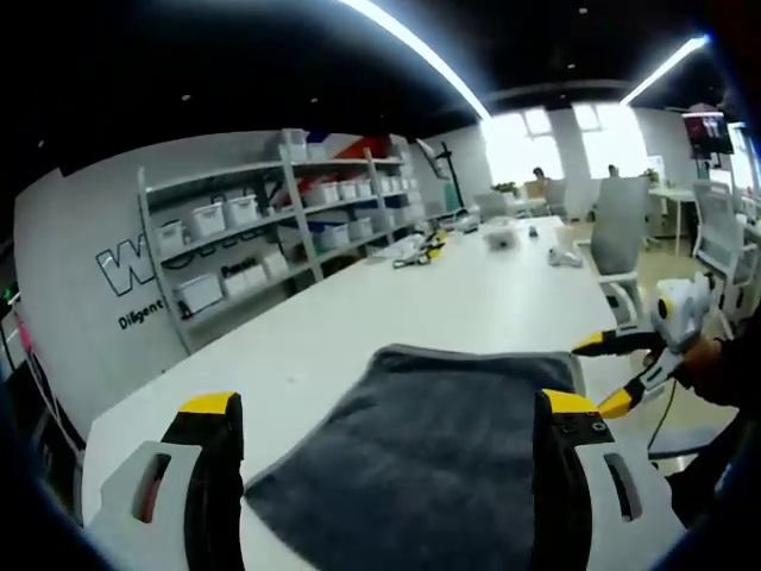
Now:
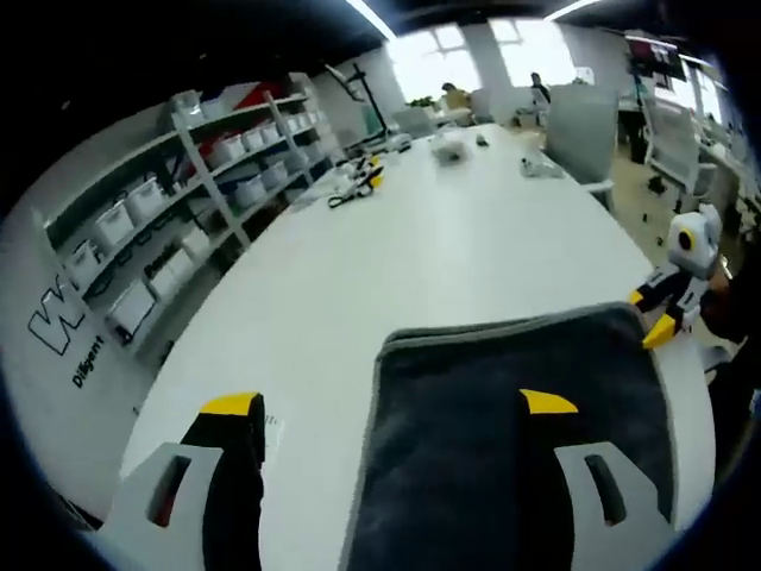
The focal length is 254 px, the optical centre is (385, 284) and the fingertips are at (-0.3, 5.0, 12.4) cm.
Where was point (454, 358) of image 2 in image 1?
[423, 367]
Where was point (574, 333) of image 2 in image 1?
[513, 368]
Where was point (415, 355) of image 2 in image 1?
[399, 358]
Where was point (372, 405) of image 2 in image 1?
[361, 377]
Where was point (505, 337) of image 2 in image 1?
[464, 361]
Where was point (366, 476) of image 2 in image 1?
[332, 415]
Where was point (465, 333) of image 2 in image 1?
[438, 353]
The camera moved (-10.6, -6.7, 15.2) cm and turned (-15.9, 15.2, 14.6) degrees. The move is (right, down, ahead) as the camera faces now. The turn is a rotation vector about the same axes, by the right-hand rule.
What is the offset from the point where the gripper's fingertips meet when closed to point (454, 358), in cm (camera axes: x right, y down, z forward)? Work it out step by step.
Match in image 1: (423, 367)
Lens distortion: small
With the camera's turn undone = (423, 367) rotated by (15.9, -15.2, -14.6) degrees = (365, 291)
Disparity in x = 365 − 454 = -89 px
Pixels from centre = 365 − 385 = -20 px
Depth = (focal length × move right − pixels from centre × move ahead) / disparity = (254 × (-10.6) − (-20) × 15.2) / (-89) = (-2692.4 − (-304)) / (-89) = -2388.4 / (-89) = 26.8 cm
Right of the camera ≈ 7.8 cm
Down from the camera ≈ 8.4 cm
From the fingertips = (right, down, depth) − fingertips = (7.8, 8.4, 26.8) − (-0.3, 5.0, 12.4) = (8.1, 3.4, 14.4) cm
If I closed now, would that point be between the fingertips? no
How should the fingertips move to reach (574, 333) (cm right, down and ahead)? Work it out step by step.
Match in image 1: (513, 368)
Lens distortion: too large to triangulate
Estimated depth ≈ 21.7 cm
Right of the camera ≈ 20.8 cm
Down from the camera ≈ 5.4 cm
From the fingertips = (right, down, depth) − fingertips = (20.8, 5.4, 21.7) − (-0.3, 5.0, 12.4) = (21.1, 0.4, 9.3) cm
If I closed now, would that point be between the fingertips? no
